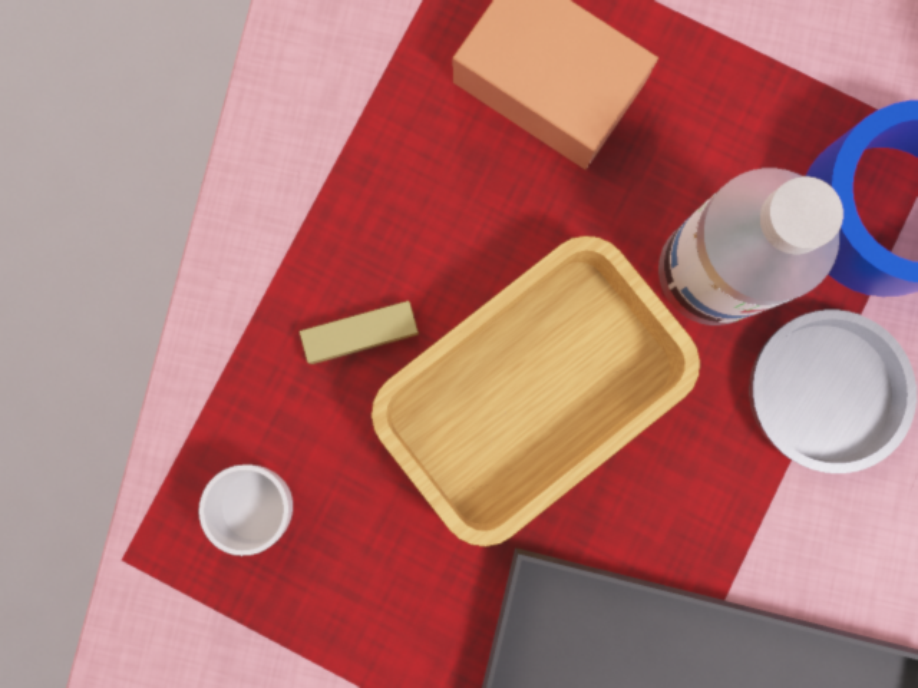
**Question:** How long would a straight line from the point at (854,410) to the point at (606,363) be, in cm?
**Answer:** 13.9

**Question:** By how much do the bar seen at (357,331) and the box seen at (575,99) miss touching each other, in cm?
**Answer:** 12.0

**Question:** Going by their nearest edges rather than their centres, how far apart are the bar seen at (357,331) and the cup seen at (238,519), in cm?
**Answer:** 6.1

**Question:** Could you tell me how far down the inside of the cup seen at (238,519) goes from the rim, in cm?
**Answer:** 2.6

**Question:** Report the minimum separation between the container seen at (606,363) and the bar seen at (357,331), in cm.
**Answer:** 1.4

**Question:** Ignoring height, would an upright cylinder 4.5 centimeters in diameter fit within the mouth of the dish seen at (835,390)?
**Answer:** yes

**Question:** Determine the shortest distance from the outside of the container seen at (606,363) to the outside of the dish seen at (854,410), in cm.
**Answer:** 3.6

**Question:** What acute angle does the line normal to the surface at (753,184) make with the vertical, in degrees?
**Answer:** 57

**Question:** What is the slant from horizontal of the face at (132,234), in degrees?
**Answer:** 0

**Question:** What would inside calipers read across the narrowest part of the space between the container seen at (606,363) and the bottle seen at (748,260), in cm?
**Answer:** 1.4

